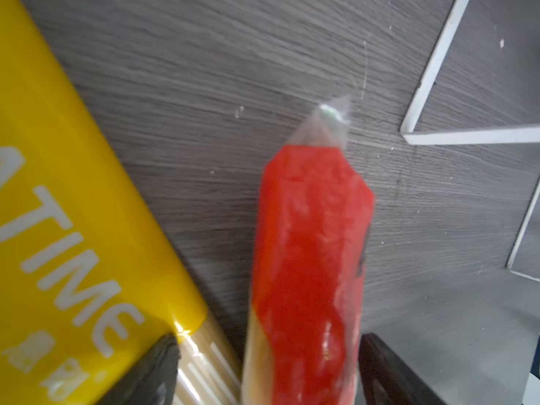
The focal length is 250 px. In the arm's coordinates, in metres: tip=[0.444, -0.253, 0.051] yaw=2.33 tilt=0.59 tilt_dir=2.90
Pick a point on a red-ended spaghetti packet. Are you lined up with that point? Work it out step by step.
Red-ended spaghetti packet: at (320, 363)
Where the gripper would land: (264, 351)
Gap right in the image ~ 0.007 m
Gap up in the image ~ 0.009 m (as if seen from straight overhead; perspective puts the point's pixel below the landing spot)
Image right, in the arm's axes = (cos(yaw), sin(yaw)) = (cos(2.33), sin(2.33)) = (-0.688, 0.725)
Image up, in the arm's axes = (-sin(yaw), cos(yaw)) = (-0.725, -0.688)
Move = gap right * image right + gap up * image up = 0.007 * (-0.688, 0.725) + 0.009 * (-0.725, -0.688) = (-0.011, -0.001) m
Goal = tip + move = (0.444, -0.253) + (-0.011, -0.001) = (0.433, -0.254) m
Length of the move = sqrt((-0.011)**2 + (-0.001)**2) = 0.011 m
Lined up (within 0.02 m)? 0.011 < 0.02, so yes
